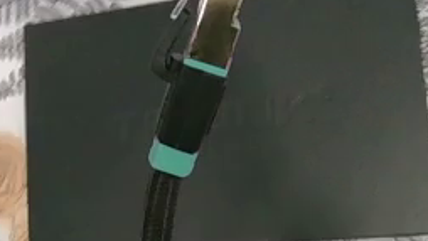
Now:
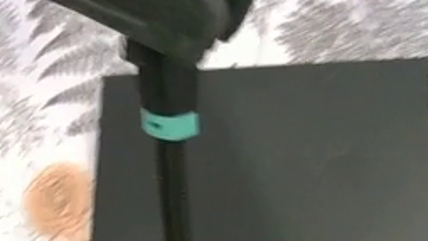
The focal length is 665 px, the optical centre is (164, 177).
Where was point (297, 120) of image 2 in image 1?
[257, 56]
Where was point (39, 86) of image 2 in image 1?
out of view
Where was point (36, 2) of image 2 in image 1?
out of view
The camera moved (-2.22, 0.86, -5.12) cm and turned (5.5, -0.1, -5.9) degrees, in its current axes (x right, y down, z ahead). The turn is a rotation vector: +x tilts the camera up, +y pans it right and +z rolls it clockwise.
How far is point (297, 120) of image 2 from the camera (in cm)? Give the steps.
Match in image 1: (257, 56)
Lens distortion: small
With the camera's turn undone = (257, 56) rotated by (-5.5, 0.1, 5.9) degrees = (266, 131)
Disparity in x = 266 - 297 = -31 px
Pixels from centre = 266 - 164 = 102 px
Depth = (focal length × move right - pixels from centre × move ahead) / disparity = (665 × (-2.22) - 102 × (-5.12)) / (-31) = (-1476.3 - (-522.24)) / (-31) = -954.06 / (-31) = 30.8 cm
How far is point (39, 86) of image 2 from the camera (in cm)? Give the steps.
Match in image 1: out of view, so can't triangulate
Estimated depth ≈ 37.8 cm
